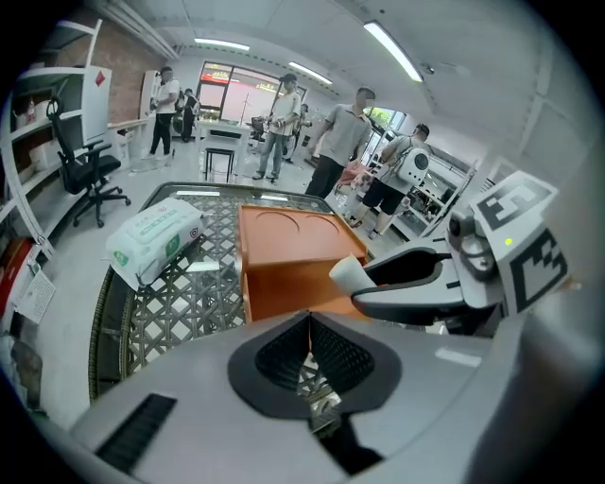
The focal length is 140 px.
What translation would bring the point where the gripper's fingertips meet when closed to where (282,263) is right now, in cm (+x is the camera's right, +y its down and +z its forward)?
(-3.9, -2.1, 8.3)

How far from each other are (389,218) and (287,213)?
1.912 metres

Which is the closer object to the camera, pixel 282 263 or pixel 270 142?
pixel 282 263

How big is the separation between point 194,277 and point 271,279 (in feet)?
0.468

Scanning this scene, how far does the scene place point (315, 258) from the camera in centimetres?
22.2

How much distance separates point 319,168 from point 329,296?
57.55 inches

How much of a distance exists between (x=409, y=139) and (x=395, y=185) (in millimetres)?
571

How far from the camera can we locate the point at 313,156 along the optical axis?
15.446 feet

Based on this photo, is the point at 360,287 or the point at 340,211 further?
the point at 340,211

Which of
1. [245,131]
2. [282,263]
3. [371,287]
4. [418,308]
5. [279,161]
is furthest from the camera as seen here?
[279,161]

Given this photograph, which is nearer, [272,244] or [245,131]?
[272,244]

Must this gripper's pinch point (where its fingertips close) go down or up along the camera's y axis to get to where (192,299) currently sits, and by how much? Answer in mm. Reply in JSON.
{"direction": "down", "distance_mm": 39}

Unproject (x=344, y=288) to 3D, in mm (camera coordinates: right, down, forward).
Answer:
(42, 52, 143)

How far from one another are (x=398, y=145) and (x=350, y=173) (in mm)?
1448

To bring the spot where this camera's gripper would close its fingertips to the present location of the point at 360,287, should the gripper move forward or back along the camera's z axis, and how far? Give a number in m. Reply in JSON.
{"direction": "forward", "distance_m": 0.026}

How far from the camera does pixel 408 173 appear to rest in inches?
50.96

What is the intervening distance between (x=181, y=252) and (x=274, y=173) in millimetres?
2504

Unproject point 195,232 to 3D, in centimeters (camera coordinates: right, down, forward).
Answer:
(-20.3, -1.4, 22.7)

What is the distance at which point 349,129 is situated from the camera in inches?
46.78

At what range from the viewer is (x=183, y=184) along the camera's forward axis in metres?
0.352

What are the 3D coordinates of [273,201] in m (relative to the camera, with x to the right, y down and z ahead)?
(-0.106, -0.130, 0.473)

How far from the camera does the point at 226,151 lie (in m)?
1.508

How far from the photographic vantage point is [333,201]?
8.534 ft

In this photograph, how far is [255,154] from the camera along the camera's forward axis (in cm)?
346.8

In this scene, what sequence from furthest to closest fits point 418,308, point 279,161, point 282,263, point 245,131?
point 279,161 → point 245,131 → point 282,263 → point 418,308

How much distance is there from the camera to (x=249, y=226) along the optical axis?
0.727ft

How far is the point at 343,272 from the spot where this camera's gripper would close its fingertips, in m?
0.047
